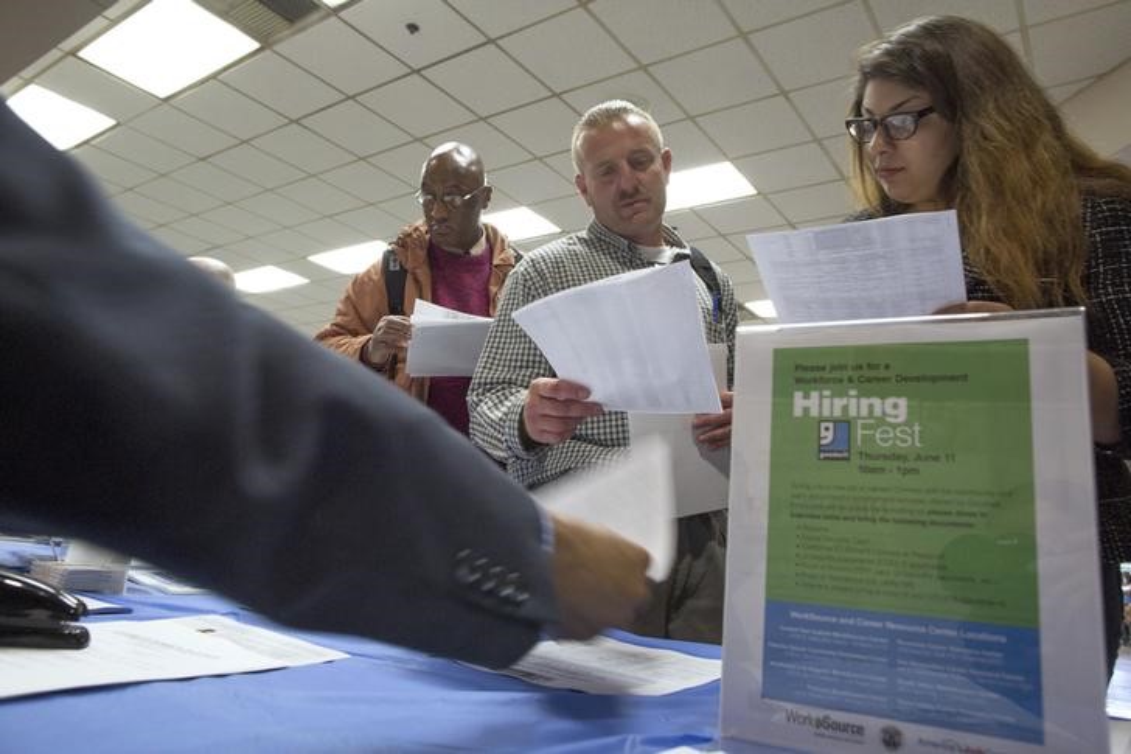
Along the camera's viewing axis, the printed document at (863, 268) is 953 millimeters out.
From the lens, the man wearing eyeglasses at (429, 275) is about 2219 millimeters away.
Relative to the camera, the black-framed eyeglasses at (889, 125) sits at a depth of 1253 millimeters.
